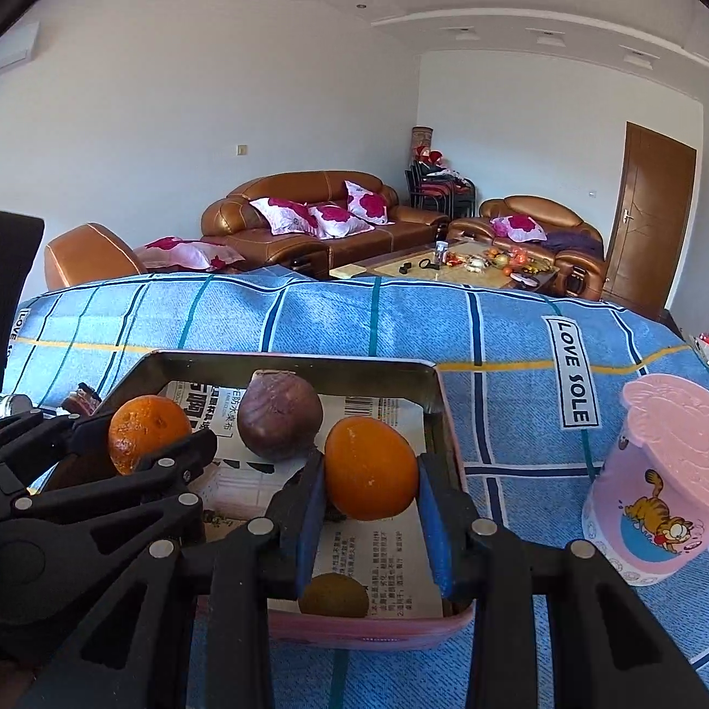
Find the distance between the pink cartoon cup at (644,500) and the camera. A rough figure will do. Tell me briefly. Answer: Maybe 0.10m.
Edge to edge, how wide is the dark brown fruit at (281,409)? A rough figure will do. Tell me briefly. Answer: roughly 0.04m
Find the distance between the dark brown fruit at (281,409) and the pink cartoon cup at (644,500). A rough figure will do. Tell me briefly. Answer: Roughly 0.18m.
Where along the depth axis is the dark brown fruit at (281,409), counting from the camera? A rough figure will do. Tell me briefly. Answer: About 0.17m from the camera.
